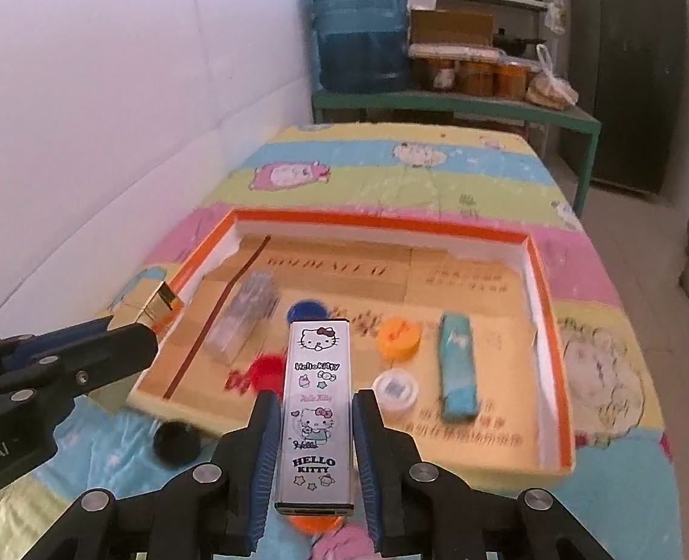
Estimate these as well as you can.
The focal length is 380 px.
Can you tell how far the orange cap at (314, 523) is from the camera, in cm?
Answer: The depth is 16.4 cm.
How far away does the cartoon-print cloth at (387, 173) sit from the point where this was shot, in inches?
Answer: About 19.9 in from the camera.
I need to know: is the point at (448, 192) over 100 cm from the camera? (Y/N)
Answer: N
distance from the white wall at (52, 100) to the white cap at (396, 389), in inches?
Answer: My estimate is 14.7 in.
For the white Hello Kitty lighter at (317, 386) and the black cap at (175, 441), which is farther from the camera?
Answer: The black cap is deeper.
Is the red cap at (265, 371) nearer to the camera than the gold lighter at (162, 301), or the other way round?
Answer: That's the gold lighter.
